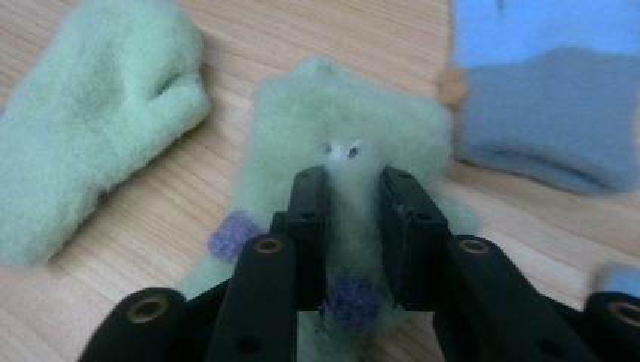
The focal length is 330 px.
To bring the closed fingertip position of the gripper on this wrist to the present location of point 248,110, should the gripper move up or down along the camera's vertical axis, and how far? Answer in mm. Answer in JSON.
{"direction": "up", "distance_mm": 37}

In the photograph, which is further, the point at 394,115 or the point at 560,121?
the point at 560,121

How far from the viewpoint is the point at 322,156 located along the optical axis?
92 millimetres

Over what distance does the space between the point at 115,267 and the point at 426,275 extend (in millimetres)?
109

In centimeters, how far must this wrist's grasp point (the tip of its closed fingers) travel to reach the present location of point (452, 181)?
4.4

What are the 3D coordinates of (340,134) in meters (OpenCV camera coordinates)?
(0.006, -0.013, 0.092)

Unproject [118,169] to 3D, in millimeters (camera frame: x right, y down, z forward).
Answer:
(-72, -4, 116)

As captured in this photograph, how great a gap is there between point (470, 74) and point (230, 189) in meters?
0.107

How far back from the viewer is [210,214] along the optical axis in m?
0.124

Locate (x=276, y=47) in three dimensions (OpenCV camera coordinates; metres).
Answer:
(-0.020, -0.064, 0.157)

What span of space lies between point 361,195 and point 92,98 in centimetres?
10.8

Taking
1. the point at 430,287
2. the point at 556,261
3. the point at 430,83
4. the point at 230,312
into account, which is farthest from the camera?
the point at 430,83

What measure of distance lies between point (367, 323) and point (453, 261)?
1.26 inches

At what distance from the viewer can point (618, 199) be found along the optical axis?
11.9 cm

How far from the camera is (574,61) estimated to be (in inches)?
5.05

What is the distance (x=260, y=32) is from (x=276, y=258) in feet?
0.439

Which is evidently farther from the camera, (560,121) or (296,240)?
(560,121)

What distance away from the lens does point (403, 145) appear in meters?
0.089

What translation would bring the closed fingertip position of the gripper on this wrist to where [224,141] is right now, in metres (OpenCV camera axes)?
(-0.049, -0.023, 0.025)

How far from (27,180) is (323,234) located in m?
0.113

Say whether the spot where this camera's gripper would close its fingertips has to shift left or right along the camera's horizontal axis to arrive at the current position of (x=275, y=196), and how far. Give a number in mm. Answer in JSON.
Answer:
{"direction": "left", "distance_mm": 22}

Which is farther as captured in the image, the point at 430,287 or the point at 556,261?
the point at 556,261

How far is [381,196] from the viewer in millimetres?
86

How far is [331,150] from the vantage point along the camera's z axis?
0.092m

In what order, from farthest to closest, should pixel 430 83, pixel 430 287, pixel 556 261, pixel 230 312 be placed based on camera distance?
1. pixel 430 83
2. pixel 556 261
3. pixel 430 287
4. pixel 230 312

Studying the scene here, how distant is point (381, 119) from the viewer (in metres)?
0.089

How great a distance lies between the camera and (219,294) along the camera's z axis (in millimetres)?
61
